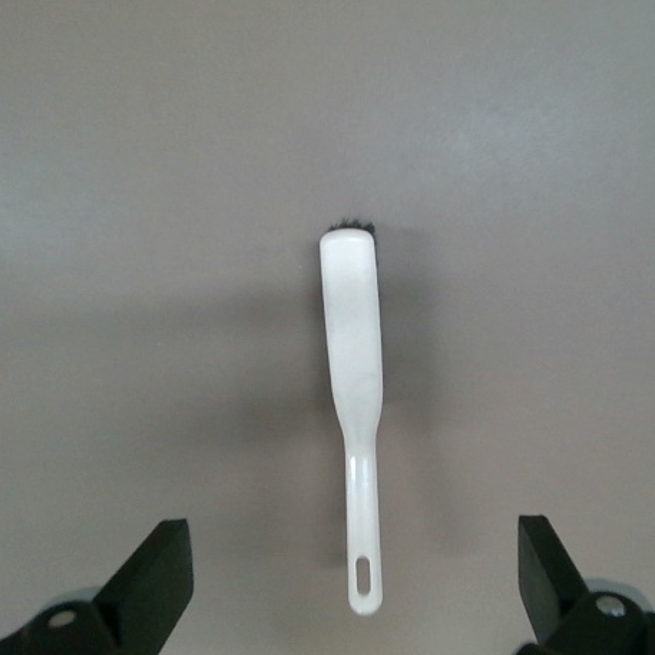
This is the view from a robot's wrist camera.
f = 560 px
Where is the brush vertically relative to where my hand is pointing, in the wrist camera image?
8.7 cm up relative to the gripper axis.

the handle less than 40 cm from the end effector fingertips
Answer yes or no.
Yes.

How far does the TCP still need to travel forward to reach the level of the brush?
23.6 cm or so.

